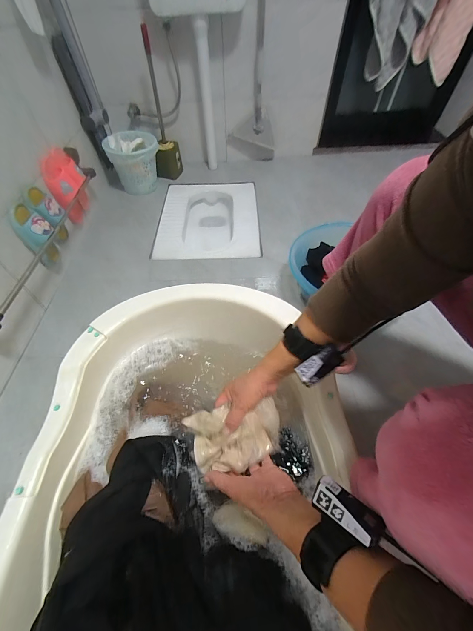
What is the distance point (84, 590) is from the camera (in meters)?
0.326

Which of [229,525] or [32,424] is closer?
[229,525]

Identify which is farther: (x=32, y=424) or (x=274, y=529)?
(x=32, y=424)

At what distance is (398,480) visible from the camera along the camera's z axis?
21.8cm

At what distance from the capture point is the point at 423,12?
1.113 metres

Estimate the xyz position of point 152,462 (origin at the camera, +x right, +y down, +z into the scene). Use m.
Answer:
(-0.151, 0.260, 0.473)

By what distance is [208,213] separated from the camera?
4.410 ft

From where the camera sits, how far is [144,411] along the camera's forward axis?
0.539 m

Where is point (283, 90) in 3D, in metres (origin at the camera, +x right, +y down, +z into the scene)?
(0.224, -1.089, 1.242)

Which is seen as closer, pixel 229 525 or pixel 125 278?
pixel 229 525

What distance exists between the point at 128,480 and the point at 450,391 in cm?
47.3

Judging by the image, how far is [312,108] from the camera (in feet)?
4.511

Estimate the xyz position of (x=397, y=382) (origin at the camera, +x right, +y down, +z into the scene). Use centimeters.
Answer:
(41.6, 17.1, 69.6)

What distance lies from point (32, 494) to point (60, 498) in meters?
0.070

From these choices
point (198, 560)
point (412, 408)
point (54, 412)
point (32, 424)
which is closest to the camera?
point (412, 408)

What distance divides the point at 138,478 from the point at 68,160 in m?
1.037

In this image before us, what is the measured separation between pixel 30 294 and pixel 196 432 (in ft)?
2.180

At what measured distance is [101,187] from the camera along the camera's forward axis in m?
1.132

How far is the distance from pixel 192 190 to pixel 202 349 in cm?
102.0

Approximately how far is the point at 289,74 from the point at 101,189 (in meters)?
1.023

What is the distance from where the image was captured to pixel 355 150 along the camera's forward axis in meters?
1.417

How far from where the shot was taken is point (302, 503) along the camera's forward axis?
1.131 feet

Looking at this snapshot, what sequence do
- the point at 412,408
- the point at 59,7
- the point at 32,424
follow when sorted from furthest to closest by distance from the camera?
the point at 59,7, the point at 32,424, the point at 412,408
